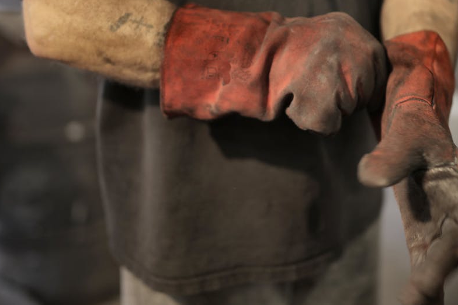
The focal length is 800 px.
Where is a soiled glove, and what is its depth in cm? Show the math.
Position in the image: (269, 66)
Edge pixels: (162, 64), (385, 73)
Apparent size = sqrt((385 - 162)^2 + (73 - 64)^2) = 223 px
Physical size ≈ 25.0 cm
Distance from the camera = focal length * physical size / apparent size = 800 * 25.0 / 223 = 89.7 cm
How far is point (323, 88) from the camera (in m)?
0.873
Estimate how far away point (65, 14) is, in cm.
91.1
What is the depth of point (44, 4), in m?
0.913
